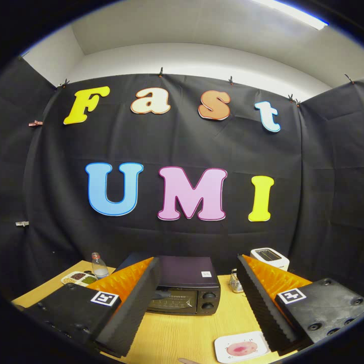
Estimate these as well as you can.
distance from camera to the point at (200,96)?
=> 797 millimetres, roughly.
The black toaster oven @ (187,285) vs the small metal grater @ (234,282): is the first one farther from the camera? Reply YES or NO.
=> NO
What's the distance to the white toaster @ (271,257) from the camera position?
=> I'd say 607 millimetres.
Taking depth into account, what's the distance between the white toaster @ (271,257) and the small metal grater @ (234,282)?
=> approx 224 millimetres
